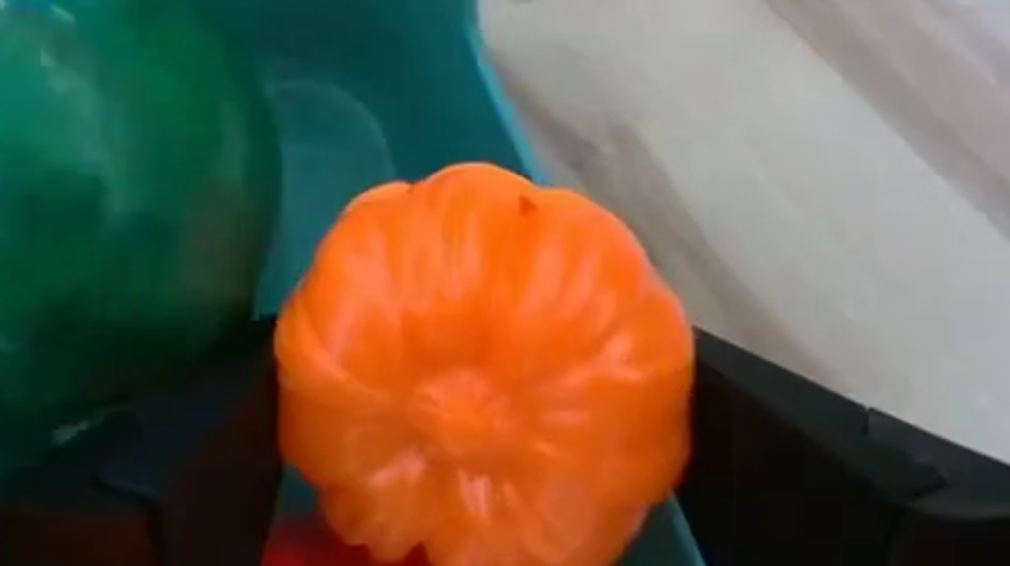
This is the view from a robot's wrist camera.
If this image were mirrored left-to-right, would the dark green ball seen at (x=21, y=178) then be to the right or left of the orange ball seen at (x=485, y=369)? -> right
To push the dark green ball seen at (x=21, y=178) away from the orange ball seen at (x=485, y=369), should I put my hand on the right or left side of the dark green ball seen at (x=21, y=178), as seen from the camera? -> right
